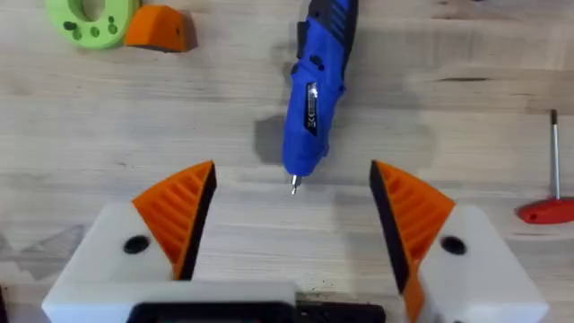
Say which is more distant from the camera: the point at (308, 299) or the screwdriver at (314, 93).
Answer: the point at (308, 299)
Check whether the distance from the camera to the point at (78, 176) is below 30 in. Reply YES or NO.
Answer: YES
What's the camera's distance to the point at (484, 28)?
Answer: 13.0 in
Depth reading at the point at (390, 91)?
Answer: 13.7 in
